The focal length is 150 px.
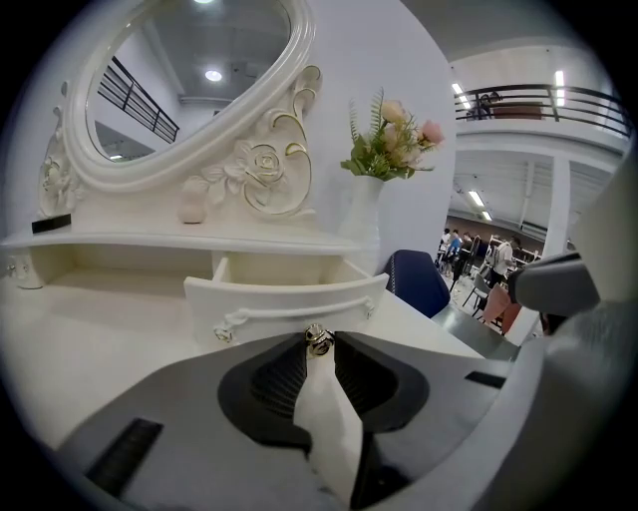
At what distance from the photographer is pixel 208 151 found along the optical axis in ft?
0.558

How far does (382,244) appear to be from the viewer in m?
0.441

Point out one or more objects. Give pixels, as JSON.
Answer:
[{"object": "small metal knob", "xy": [319, 342]}]

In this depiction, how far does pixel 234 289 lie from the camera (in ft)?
0.304

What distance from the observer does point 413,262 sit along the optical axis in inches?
19.69

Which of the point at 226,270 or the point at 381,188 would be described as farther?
the point at 381,188

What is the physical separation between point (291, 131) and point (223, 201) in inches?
6.52

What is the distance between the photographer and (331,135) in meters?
0.255

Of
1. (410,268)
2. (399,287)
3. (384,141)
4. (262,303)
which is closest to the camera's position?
(262,303)

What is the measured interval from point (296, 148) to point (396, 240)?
0.402m

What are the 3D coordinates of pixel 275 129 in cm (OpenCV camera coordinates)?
(-7.2, -21.2, 20.4)

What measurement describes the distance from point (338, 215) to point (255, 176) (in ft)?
0.605

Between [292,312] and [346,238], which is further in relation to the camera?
[346,238]

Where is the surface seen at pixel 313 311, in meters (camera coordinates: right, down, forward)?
(-0.004, 0.043, 0.109)

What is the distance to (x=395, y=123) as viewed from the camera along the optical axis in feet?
0.538

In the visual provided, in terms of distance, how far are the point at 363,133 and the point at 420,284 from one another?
1.733ft

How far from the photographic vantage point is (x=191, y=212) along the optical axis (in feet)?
0.519

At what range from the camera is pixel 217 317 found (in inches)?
3.68
